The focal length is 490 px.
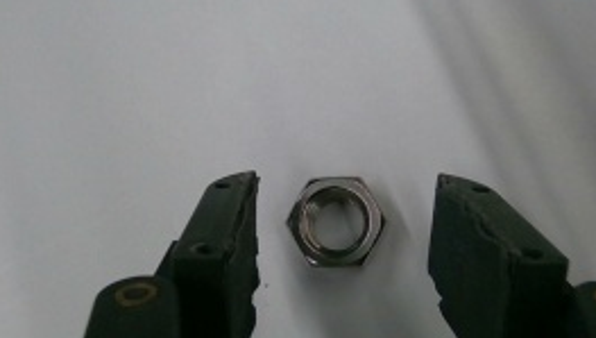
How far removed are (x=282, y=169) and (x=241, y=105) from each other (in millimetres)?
21

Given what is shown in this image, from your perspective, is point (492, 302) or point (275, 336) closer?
point (492, 302)

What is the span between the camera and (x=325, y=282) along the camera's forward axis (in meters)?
0.121

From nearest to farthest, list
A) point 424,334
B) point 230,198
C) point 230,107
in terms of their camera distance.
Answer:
point 230,198 < point 424,334 < point 230,107

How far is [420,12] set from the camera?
13.0 cm

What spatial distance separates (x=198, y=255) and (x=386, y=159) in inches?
2.59

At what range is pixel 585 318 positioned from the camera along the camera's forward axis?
6.2 cm

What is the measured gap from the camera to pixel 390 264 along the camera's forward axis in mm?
119

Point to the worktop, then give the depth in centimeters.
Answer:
(44, 73), 14.7 centimeters

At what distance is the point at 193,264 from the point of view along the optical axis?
70 millimetres

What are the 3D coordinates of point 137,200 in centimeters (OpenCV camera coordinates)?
(-4.4, 0.9, 13.4)

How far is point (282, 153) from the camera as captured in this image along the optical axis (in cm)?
12.9

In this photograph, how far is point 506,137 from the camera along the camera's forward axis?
0.120 meters

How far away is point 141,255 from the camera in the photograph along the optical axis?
5.14 inches

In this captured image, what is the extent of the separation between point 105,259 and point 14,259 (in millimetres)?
28

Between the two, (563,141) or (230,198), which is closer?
(230,198)

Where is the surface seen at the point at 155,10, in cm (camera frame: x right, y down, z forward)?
(-4.2, -4.7, 14.5)

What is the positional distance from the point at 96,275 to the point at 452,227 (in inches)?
3.73
